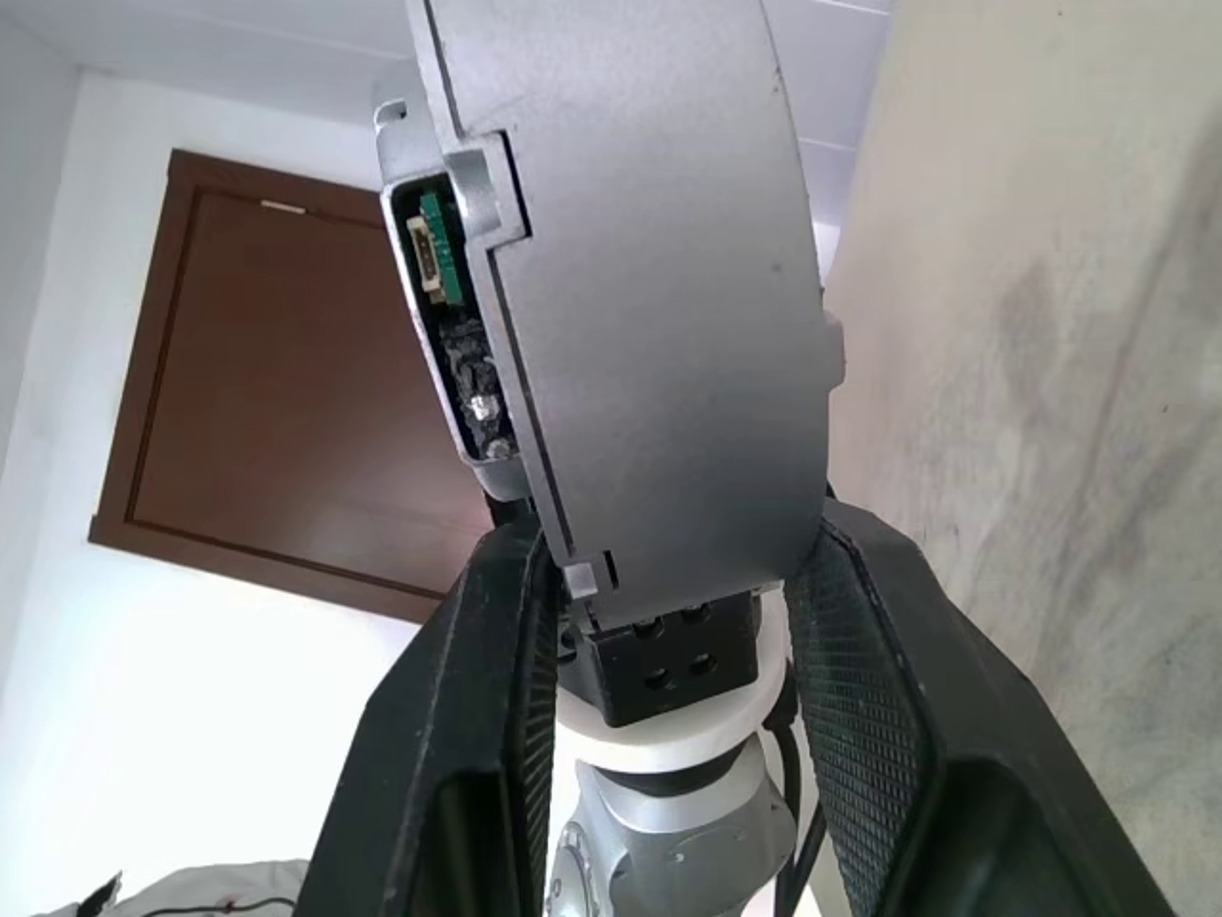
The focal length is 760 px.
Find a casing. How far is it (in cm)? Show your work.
Pixel: (650, 287)
Edges: (483, 320), (814, 245)
Size in the image = √((814 - 483)² + (320 - 245)²) = 339 px
True size ≈ 3.3 cm
Depth = focal length · true size / size in the image = 760 · 3.3 / 339 = 7.4 cm
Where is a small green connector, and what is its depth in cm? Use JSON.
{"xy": [430, 237], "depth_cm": 9.0}
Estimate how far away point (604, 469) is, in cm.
7.6
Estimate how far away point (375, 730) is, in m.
0.06
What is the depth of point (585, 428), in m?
0.07
